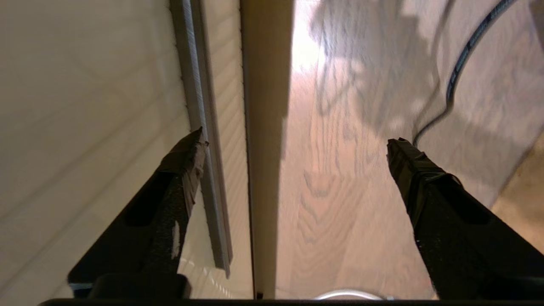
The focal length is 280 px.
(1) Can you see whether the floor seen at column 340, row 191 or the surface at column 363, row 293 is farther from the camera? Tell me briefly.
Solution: Probably the surface at column 363, row 293.
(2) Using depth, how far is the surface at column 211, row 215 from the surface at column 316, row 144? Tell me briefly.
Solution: Somewhere around 27.7 cm.
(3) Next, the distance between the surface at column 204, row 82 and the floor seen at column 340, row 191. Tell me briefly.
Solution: Best guess: 43.4 cm.
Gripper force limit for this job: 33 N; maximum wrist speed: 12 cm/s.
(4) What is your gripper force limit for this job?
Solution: 33 N
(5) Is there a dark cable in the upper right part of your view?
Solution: Yes, a dark cable curves through the upper right.
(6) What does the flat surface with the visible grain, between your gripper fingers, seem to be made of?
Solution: Wood or wood-look laminate
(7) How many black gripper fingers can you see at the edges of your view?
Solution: Two
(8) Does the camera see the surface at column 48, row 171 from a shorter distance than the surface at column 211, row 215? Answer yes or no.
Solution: yes
